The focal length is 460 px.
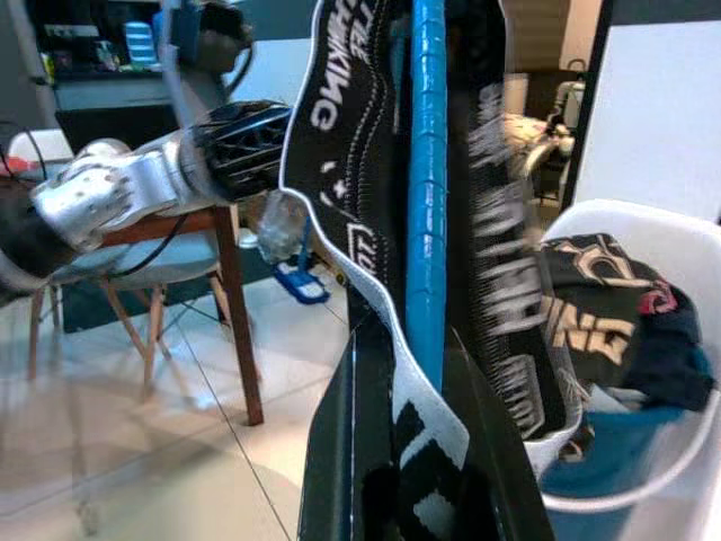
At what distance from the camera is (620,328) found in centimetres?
48.0

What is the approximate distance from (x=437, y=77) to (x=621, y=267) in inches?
20.02

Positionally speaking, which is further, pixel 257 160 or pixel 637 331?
pixel 637 331

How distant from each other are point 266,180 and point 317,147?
0.198 meters

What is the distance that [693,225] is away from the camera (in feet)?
2.119

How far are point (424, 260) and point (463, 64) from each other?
0.122 m

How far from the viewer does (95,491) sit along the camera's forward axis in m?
1.050

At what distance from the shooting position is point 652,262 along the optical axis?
2.195 ft

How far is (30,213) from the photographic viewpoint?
32.3 cm

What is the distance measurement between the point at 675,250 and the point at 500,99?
0.621m

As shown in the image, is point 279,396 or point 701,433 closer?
point 701,433

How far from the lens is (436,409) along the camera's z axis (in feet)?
0.211

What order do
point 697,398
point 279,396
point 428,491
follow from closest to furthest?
1. point 428,491
2. point 697,398
3. point 279,396

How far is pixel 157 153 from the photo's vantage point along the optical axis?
1.051 feet

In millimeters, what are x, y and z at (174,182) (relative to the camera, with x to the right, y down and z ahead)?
(-132, -56, 322)

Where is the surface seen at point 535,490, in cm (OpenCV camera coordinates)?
(2.4, 3.1, 6.2)

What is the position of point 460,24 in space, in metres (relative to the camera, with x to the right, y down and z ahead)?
(0.038, -0.091, 0.175)

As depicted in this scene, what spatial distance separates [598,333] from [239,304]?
0.800m

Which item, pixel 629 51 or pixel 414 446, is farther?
pixel 629 51

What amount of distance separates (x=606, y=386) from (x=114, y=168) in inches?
19.16

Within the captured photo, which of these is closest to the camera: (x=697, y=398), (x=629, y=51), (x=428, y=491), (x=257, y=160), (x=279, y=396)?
(x=428, y=491)

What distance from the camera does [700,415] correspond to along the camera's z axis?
0.524 m

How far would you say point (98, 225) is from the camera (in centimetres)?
33.4
